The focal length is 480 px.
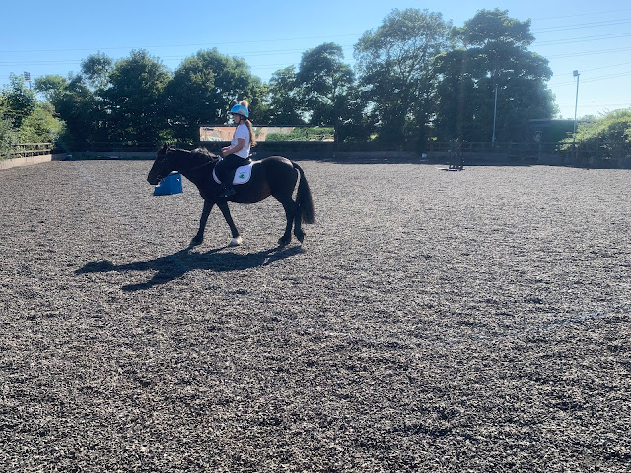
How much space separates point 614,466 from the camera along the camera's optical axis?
257cm

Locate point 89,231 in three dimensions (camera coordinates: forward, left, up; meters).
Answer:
(8.77, 4.11, 0.10)

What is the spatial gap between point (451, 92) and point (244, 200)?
36771 mm

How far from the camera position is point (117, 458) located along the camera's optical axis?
2645mm

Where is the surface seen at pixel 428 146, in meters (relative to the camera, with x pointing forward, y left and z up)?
(40.22, -9.40, 7.51)

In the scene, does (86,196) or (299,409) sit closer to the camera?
(299,409)

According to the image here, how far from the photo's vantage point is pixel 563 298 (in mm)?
5195

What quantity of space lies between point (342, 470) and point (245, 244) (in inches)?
218

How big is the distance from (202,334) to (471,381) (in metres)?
2.27

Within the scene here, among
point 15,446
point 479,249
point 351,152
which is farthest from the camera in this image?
point 351,152

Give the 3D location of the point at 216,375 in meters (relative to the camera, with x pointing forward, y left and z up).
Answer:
(3.54, 0.73, -1.02)

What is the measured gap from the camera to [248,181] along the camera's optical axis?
7.58 m

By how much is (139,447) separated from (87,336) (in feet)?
5.96

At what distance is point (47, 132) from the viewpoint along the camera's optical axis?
3303cm

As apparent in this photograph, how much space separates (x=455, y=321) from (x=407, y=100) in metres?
41.1

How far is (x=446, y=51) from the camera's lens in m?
43.6

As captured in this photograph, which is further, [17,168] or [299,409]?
[17,168]

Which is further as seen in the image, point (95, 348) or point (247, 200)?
point (247, 200)

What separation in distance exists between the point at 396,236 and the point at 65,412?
6158 mm

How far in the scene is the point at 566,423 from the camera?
2936 mm

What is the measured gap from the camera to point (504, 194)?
14.2 meters

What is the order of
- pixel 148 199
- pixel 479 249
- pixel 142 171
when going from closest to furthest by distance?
pixel 479 249
pixel 148 199
pixel 142 171

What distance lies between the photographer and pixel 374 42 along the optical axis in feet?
147
